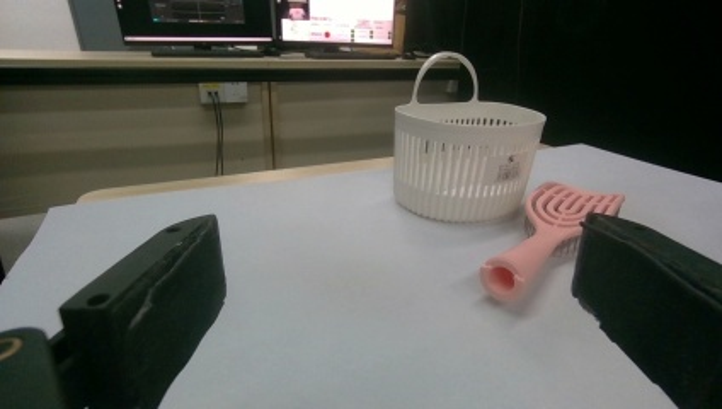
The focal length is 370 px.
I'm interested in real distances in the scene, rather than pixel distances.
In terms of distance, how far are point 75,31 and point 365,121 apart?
3.631 meters

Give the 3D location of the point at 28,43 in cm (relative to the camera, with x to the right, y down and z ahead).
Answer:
(-283.7, -137.0, 312.5)

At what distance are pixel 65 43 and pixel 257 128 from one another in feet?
11.076

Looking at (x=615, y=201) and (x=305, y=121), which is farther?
(x=305, y=121)

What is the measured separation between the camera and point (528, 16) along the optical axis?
135.6 centimetres

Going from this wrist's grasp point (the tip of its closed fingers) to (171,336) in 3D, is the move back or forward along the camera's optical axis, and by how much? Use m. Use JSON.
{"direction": "back", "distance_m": 0.047}

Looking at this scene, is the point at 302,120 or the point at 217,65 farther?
the point at 302,120

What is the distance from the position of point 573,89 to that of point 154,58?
4.641 feet

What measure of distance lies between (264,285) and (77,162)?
1.359 meters

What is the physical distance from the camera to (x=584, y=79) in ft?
3.726

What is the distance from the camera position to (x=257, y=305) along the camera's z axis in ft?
0.821

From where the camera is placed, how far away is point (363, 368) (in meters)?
0.206

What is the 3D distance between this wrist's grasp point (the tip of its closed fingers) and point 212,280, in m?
0.054

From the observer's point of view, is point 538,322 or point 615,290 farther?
point 538,322

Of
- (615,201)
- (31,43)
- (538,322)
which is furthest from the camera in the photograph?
(31,43)

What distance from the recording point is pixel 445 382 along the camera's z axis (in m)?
0.200

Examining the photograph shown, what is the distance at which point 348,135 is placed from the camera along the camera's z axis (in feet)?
5.471

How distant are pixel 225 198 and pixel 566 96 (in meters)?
1.215

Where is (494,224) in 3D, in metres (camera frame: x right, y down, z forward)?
(0.134, 0.020, 0.374)

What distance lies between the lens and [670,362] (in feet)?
0.213

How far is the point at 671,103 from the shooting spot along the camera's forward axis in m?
0.876

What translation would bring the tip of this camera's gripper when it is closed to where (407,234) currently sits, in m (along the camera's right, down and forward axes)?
(0.034, 0.020, 0.235)

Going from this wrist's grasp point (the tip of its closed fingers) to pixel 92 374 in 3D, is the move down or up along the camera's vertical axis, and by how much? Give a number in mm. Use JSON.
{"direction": "down", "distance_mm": 17}

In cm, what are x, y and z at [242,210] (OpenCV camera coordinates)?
(-12.3, 0.6, 37.9)

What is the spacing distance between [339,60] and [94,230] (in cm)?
132.0

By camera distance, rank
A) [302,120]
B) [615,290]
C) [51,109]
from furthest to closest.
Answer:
[302,120] > [51,109] > [615,290]

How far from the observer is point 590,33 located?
1102mm
